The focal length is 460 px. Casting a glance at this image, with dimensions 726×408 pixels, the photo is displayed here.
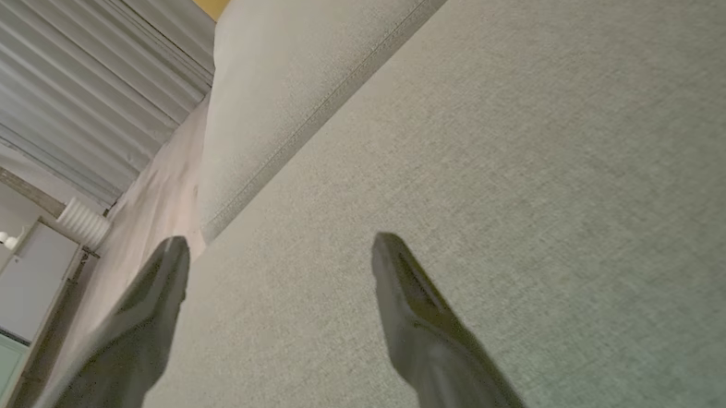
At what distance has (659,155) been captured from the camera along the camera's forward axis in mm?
183

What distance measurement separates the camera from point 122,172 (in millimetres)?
3735

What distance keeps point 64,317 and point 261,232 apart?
2960mm

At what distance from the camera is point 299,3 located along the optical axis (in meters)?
0.891

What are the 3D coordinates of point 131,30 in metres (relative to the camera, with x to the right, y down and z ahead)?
(-1.765, -1.343, 3.258)

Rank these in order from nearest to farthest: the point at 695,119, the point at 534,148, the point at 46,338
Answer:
the point at 695,119 < the point at 534,148 < the point at 46,338

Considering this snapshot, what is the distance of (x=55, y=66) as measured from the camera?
321.0cm

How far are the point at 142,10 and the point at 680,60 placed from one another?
3.772m

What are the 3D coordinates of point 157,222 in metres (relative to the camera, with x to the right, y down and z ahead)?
(-1.101, 0.097, 2.302)

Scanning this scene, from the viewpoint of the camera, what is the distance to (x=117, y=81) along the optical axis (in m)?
3.389

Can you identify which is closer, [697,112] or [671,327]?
[671,327]

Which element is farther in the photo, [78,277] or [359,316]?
[78,277]

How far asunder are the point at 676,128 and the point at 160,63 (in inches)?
150.42

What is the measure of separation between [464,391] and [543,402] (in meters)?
0.104

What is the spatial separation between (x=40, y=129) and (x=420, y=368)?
4.306 m

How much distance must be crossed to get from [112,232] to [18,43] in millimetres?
1650

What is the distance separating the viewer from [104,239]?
3.126 metres

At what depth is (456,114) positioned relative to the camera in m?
0.278

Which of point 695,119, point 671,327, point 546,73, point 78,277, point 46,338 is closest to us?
point 671,327

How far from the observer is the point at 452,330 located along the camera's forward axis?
0.266 ft

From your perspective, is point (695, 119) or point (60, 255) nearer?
point (695, 119)

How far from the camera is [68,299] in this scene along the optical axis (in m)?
2.807

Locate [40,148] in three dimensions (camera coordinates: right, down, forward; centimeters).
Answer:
(-272.7, -48.5, 344.1)
